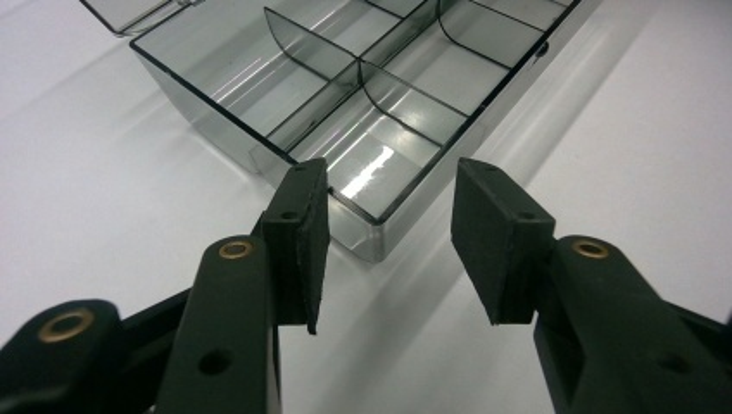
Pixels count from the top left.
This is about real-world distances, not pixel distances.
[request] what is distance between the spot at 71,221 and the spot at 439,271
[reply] about 15.2 centimeters
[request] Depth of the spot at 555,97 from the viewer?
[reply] about 17.3 centimeters
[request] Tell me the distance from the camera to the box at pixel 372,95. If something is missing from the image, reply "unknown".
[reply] about 17.3 centimeters
